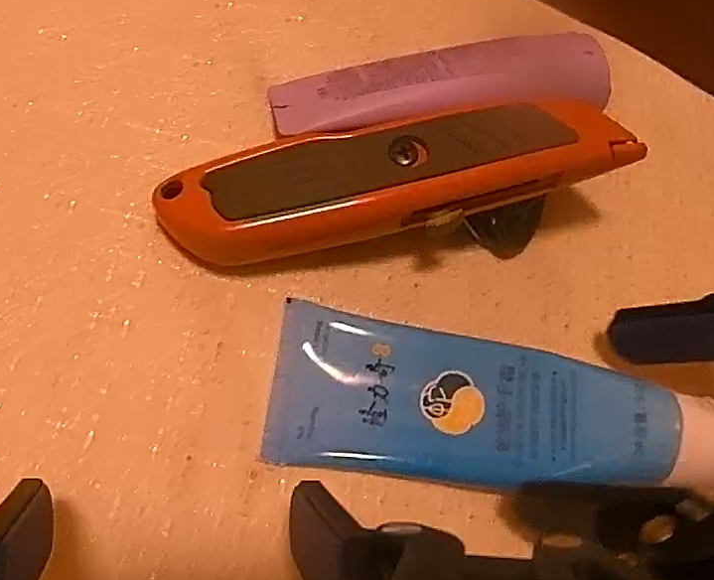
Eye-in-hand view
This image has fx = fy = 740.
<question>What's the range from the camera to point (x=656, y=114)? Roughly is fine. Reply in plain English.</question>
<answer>Its depth is about 0.29 m.</answer>
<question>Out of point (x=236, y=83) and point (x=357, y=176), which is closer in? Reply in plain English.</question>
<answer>Point (x=357, y=176), by the look of it.</answer>
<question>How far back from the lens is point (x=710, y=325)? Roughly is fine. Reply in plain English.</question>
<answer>0.20 m.</answer>
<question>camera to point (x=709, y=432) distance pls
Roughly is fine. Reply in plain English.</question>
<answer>The camera is 0.20 m from point (x=709, y=432).</answer>
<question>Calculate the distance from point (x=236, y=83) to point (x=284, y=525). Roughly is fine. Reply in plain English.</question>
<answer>Just about 0.14 m.</answer>
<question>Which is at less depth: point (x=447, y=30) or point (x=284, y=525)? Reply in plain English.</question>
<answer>Point (x=284, y=525).</answer>
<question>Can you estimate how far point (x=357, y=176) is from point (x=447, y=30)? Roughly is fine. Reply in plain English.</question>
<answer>They're about 0.11 m apart.</answer>
